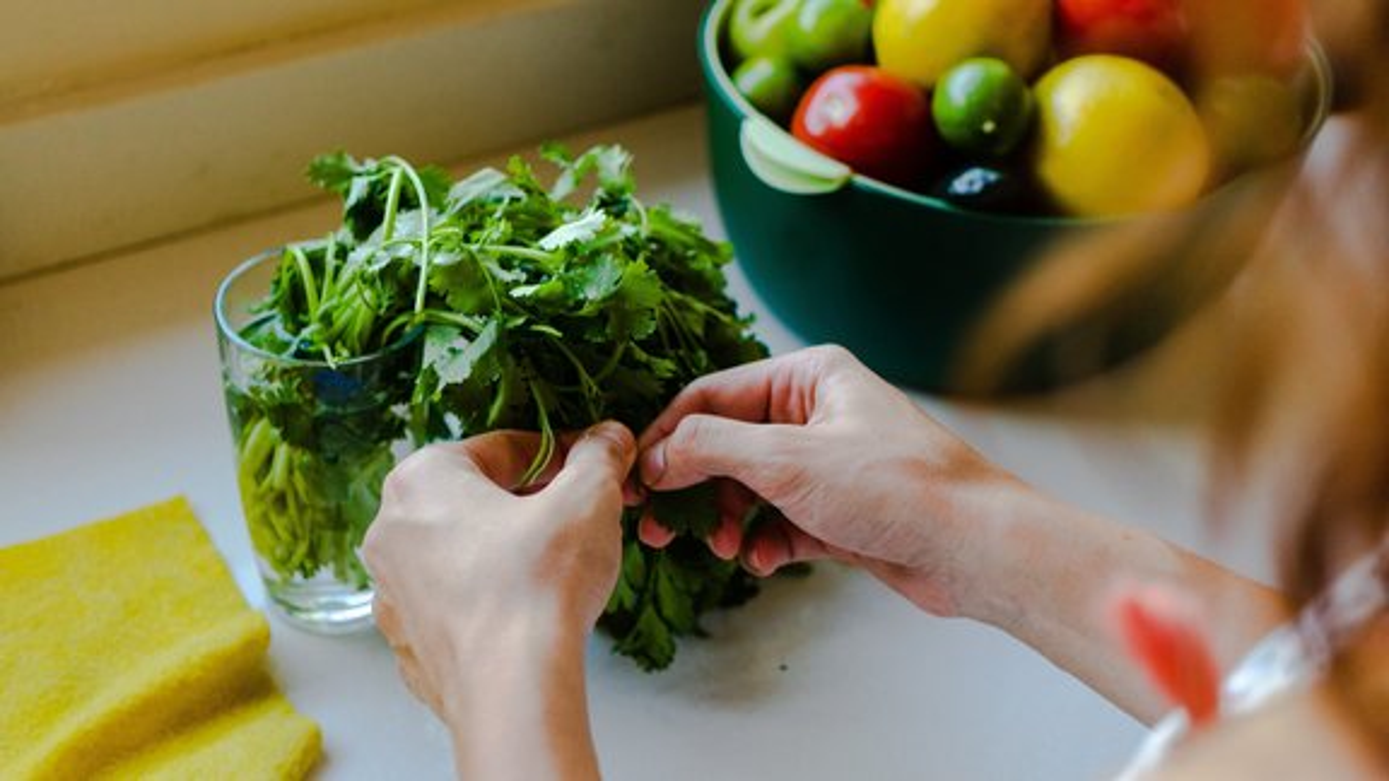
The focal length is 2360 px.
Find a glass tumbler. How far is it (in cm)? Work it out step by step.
Position in the image: (312, 454)
Endpoints: (273, 251), (341, 632)
Apparent size = √((341 − 273)² + (632 − 251)²) = 387 px
Real size ≈ 14.4 cm
Depth = focal length × real size / apparent size = 2360 × 14.4 / 387 = 87.8 cm
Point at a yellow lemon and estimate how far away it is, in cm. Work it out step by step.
Position in the image: (1117, 138)
Endpoints: (1035, 97), (1204, 179)
Apparent size = √((1204 − 1035)² + (179 − 97)²) = 188 px
Real size ≈ 7.6 cm
Depth = focal length × real size / apparent size = 2360 × 7.6 / 188 = 95.4 cm
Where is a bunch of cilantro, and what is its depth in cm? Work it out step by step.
Position in the image: (500, 348)
Endpoints: (278, 276), (765, 353)
Apparent size = √((765 − 278)² + (353 − 276)²) = 493 px
Real size ≈ 18.0 cm
Depth = focal length × real size / apparent size = 2360 × 18.0 / 493 = 86.2 cm
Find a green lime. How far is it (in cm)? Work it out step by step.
Position in the image: (982, 107)
Endpoints: (936, 83), (1026, 133)
Apparent size = √((1026 − 936)² + (133 − 83)²) = 103 px
Real size ≈ 4.1 cm
Depth = focal length × real size / apparent size = 2360 × 4.1 / 103 = 93.9 cm
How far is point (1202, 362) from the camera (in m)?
1.055
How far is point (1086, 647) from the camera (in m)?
0.829
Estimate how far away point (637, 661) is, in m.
0.893
